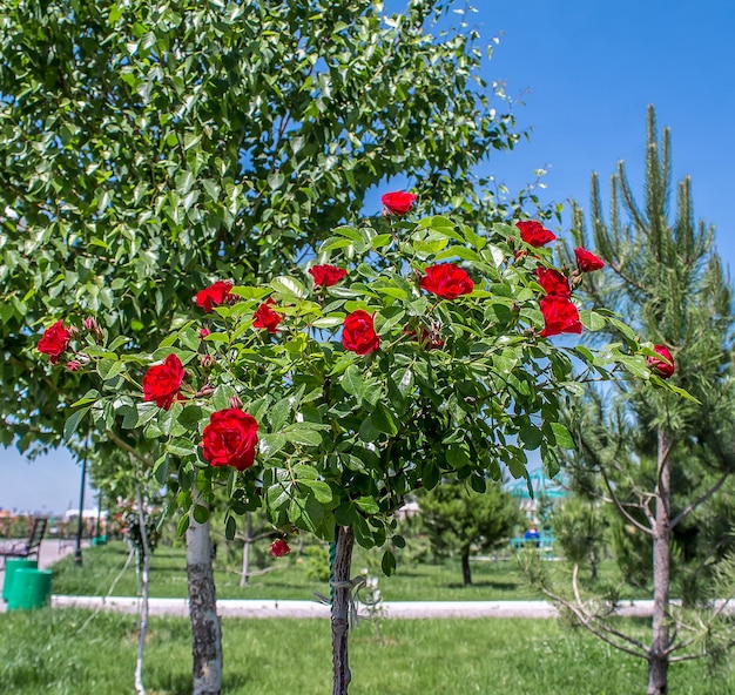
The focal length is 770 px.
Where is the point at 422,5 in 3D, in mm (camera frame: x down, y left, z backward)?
(-2149, -343, -4820)

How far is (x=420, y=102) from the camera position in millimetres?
4391

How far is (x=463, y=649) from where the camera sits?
336 inches

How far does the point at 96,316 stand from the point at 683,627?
4.27 metres

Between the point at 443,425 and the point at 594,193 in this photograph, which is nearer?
the point at 443,425

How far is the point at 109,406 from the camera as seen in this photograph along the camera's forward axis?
2.22 metres

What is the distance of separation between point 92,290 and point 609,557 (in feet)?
31.9

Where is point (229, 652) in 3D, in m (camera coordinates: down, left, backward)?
(3.31, 1.50, -8.34)

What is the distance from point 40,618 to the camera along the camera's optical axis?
895cm

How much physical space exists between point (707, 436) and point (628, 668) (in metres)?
3.21

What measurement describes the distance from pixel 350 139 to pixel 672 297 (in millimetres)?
2362

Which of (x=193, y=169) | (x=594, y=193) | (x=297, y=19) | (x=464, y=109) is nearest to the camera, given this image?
(x=193, y=169)

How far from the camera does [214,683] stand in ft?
14.0

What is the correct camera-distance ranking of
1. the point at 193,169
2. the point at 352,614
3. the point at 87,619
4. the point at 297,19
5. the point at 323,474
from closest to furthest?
the point at 323,474, the point at 352,614, the point at 193,169, the point at 297,19, the point at 87,619

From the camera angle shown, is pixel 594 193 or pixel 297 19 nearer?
pixel 297 19

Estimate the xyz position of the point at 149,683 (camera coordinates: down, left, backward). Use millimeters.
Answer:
(3010, 1949, -6871)

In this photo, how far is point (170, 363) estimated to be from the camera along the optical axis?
6.54 feet

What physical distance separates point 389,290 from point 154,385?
66 centimetres

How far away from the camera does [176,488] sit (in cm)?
257

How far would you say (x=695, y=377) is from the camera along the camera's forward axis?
469cm

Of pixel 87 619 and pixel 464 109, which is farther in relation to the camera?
pixel 87 619

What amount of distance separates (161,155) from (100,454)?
179cm

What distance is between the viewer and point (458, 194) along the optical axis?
460 centimetres
